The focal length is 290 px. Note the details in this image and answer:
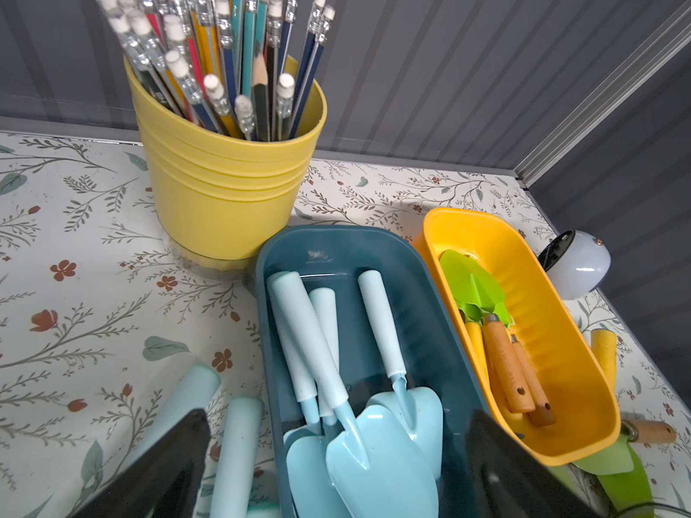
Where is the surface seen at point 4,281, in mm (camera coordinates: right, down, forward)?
(-251, 15, 204)

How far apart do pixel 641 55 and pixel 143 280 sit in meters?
0.785

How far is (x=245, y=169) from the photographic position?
16.1cm

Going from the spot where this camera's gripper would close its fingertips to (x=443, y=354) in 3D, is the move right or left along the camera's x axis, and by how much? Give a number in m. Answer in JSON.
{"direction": "right", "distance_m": 0.091}

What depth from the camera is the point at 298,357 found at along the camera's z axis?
0.759 ft

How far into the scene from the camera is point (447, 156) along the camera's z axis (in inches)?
22.54

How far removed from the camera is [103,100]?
0.309 meters

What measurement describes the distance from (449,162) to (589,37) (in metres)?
0.250

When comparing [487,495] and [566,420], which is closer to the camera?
[487,495]

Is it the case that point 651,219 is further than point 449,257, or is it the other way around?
point 651,219

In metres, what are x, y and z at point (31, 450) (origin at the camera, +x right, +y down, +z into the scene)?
(-0.190, 0.108, 0.169)

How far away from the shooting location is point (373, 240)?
29.6 centimetres

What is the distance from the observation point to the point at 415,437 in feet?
0.779

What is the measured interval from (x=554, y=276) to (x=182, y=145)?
0.430m

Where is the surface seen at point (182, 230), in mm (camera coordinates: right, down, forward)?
(-118, -19, 206)

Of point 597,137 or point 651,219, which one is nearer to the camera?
point 651,219

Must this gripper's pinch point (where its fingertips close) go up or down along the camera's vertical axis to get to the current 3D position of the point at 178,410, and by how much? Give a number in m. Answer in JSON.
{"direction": "down", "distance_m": 0.047}

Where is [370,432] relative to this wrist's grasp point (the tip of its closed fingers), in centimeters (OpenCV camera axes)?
(2.2, 7.2, 12.5)

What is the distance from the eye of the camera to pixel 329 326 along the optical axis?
25.4 centimetres

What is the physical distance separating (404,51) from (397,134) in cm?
12.7

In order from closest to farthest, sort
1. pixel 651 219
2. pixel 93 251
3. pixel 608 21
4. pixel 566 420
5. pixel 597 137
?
pixel 93 251, pixel 566 420, pixel 608 21, pixel 651 219, pixel 597 137

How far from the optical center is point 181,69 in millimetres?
112

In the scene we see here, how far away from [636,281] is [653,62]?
34.3 centimetres

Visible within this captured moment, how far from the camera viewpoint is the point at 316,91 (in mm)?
203

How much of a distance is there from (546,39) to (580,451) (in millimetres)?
488

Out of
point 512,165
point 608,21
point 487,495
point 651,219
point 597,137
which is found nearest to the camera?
point 487,495

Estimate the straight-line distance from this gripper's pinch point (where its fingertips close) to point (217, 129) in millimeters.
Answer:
134
